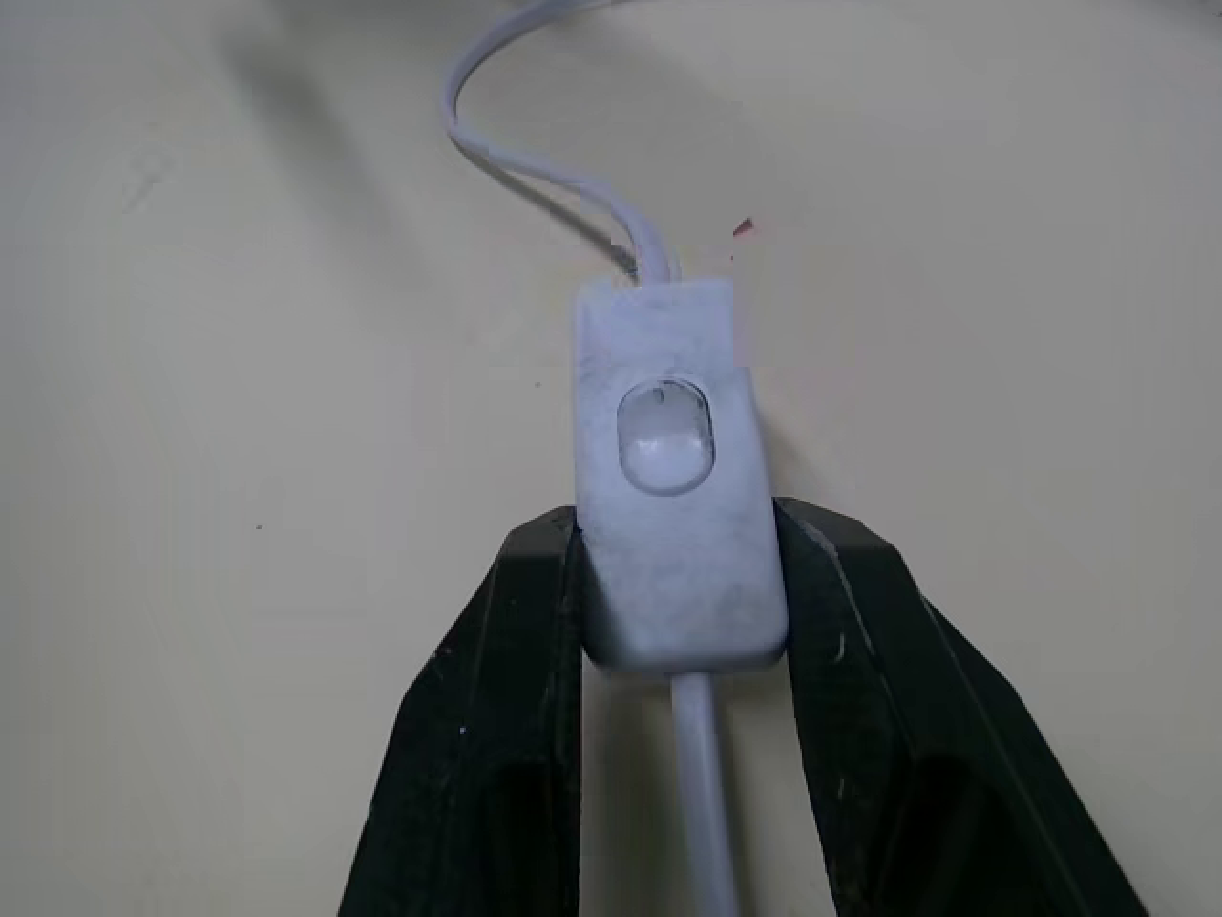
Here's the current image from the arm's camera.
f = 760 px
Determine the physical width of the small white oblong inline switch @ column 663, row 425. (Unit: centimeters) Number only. 1.1
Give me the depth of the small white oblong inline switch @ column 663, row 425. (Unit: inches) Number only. 3.7
